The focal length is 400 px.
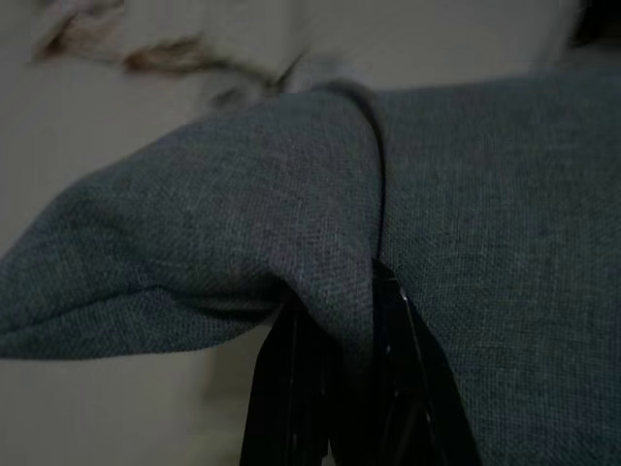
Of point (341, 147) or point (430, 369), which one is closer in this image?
point (430, 369)

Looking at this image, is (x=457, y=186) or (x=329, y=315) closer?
(x=329, y=315)

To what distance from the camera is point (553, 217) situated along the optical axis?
0.10 m

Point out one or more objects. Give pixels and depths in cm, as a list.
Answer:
- fabric [320,204]: 7.9 cm

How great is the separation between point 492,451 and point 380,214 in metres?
0.06

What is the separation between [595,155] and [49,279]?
13.4 centimetres

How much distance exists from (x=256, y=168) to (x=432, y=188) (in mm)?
53

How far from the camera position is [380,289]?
0.08m

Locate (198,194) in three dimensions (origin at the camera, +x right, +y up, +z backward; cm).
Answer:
(-2.2, 0.7, -7.5)

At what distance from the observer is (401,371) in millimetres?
67

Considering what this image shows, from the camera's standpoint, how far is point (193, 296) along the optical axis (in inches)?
3.13

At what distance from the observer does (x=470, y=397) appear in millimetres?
83

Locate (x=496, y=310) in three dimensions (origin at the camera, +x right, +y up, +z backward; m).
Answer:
(0.042, -0.018, -0.090)

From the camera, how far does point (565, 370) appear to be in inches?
3.21

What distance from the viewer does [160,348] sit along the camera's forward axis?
0.08 meters

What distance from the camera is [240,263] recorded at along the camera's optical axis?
6.9 centimetres
